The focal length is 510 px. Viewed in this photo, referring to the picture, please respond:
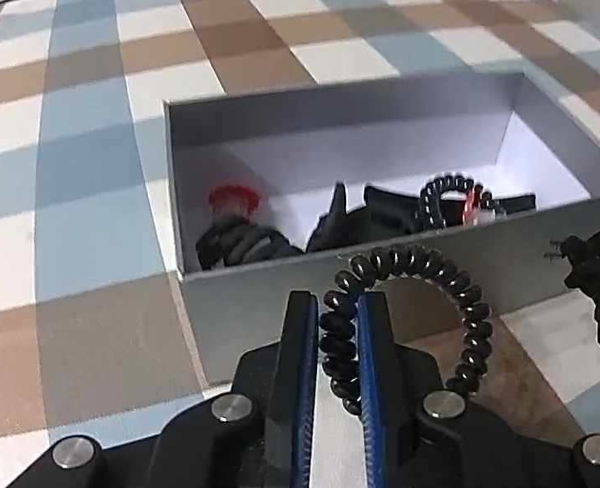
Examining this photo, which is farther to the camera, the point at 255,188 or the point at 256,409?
the point at 255,188

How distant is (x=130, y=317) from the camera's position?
20.7cm

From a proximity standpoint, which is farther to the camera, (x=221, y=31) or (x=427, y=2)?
(x=427, y=2)

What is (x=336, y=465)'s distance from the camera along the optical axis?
16.8cm

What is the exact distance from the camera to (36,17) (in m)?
0.42

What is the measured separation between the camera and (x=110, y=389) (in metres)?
0.18

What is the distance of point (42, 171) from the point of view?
269 mm

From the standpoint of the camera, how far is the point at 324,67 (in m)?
0.36

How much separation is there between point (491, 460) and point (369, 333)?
0.140 ft

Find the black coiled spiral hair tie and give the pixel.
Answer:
[406, 321]

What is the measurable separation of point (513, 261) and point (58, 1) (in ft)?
1.65

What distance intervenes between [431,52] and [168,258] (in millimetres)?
275

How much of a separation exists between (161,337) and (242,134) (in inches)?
3.68

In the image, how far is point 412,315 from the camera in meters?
0.19

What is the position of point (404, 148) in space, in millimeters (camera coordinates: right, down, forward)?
(53, -48, 256)

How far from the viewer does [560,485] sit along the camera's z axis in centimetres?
6.6

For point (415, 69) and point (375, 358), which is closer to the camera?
point (375, 358)

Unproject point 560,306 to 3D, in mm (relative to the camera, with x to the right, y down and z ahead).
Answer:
(119, 31, 214)
